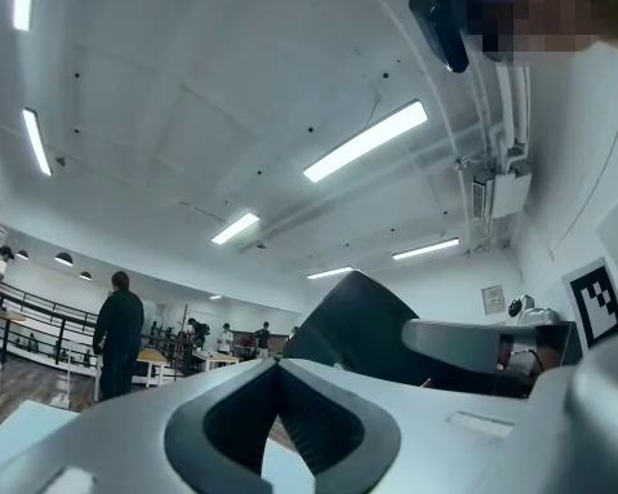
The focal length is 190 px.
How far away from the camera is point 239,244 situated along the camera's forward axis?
15.504ft

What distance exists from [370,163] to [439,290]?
343.9 cm

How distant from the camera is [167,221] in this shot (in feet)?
11.769

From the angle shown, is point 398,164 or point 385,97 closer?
point 385,97

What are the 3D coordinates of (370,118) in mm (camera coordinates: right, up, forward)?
(747, 1482, 2052)

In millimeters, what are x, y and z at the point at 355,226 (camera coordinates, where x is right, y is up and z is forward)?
(923, 413, 3891)

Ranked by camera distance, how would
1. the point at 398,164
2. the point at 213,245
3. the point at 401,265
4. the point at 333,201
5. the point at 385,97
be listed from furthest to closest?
the point at 401,265, the point at 213,245, the point at 333,201, the point at 398,164, the point at 385,97

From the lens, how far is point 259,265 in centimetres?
532.3

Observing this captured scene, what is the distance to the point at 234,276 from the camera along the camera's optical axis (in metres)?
4.580

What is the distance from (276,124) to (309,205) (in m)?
1.526

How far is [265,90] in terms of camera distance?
1856 mm

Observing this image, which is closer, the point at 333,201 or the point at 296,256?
the point at 333,201

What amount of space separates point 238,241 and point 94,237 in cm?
315.8

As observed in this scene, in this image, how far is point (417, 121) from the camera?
4.460 feet

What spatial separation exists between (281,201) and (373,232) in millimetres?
1957

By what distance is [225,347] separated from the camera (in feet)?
13.726

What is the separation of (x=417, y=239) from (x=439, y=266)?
40.75 inches

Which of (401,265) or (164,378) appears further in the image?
(401,265)

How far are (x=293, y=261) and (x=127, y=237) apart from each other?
4.118 m

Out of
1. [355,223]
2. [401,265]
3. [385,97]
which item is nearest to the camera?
[385,97]

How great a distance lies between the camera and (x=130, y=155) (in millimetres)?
2233

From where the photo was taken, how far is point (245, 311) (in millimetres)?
5886

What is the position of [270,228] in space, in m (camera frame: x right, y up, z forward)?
(-0.805, 0.389, 4.026)
